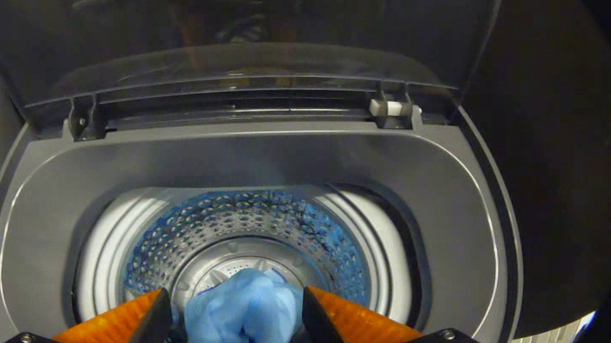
Find the depth of the surface at (89, 153).
Options: 3.8 in | 9.5 in | 6.0 in
6.0 in

Find the depth of the washing machine at (249, 156).
Options: 7.4 in | 5.2 in
7.4 in

Find the depth of the surface at (250, 193).
Options: 8.3 in | 17.1 in | 35.1 in | 71.9 in
8.3 in

Find the depth of the drum at (244, 245).
Options: 8.0 in | 64.7 in | 16.0 in | 32.2 in
8.0 in

Find the depth of the surface at (366, 247).
Options: 14.9 in | 8.4 in | 26.2 in | 4.8 in
8.4 in

Find the depth of the surface at (363, 75).
Options: 7.5 in | 3.6 in
7.5 in

what is distance of the surface at (317, 302) to the camera
Options: 2.4 in | 5.0 in
5.0 in

How far is the surface at (136, 140) from me, looking through this camera?
Options: 6.2 in | 3.1 in
6.2 in

